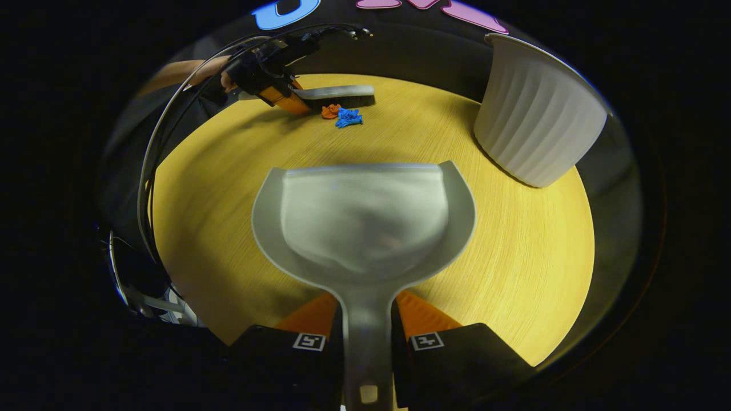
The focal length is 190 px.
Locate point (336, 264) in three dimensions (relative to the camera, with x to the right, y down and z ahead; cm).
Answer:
(-2.7, 5.4, 15.1)

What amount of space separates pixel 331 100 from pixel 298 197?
0.832 feet

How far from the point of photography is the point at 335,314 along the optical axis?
0.09 m

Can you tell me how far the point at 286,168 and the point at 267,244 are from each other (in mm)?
133

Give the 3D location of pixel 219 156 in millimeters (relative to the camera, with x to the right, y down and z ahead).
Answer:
(-285, -118, 251)

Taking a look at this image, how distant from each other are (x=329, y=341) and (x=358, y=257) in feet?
0.31

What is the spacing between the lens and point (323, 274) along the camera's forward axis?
13.9cm

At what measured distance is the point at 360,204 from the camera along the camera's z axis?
0.586ft

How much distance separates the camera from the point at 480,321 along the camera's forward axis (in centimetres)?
12.3

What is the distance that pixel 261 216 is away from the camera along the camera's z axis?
5.87 inches

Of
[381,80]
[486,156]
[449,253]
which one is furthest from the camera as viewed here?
[381,80]

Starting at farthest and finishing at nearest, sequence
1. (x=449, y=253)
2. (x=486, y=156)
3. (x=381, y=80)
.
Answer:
1. (x=381, y=80)
2. (x=486, y=156)
3. (x=449, y=253)

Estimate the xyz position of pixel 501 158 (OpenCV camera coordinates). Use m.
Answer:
(0.199, -0.087, 0.206)

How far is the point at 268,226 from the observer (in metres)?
0.15

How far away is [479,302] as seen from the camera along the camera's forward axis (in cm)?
13.4

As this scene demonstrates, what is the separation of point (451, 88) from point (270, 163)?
1.628 ft

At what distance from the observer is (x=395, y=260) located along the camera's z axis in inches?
6.01

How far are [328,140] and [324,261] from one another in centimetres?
19.2

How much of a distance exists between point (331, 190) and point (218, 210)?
0.17 m

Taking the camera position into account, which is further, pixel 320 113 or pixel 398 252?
pixel 320 113

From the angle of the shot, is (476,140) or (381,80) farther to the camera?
(381,80)

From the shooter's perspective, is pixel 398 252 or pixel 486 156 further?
pixel 486 156

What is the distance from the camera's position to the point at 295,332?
6.5cm
